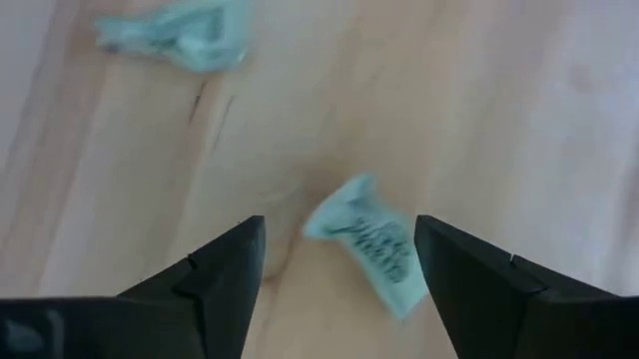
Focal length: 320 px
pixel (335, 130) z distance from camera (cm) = 13
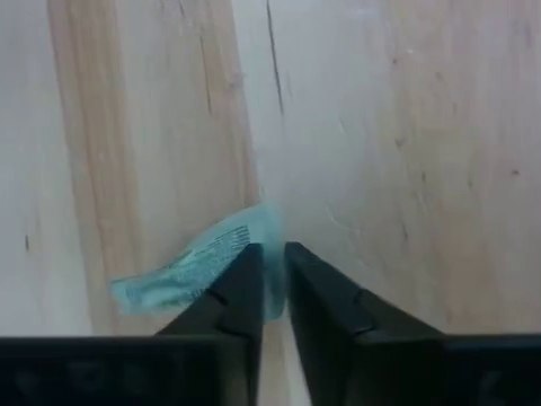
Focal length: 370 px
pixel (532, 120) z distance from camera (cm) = 8
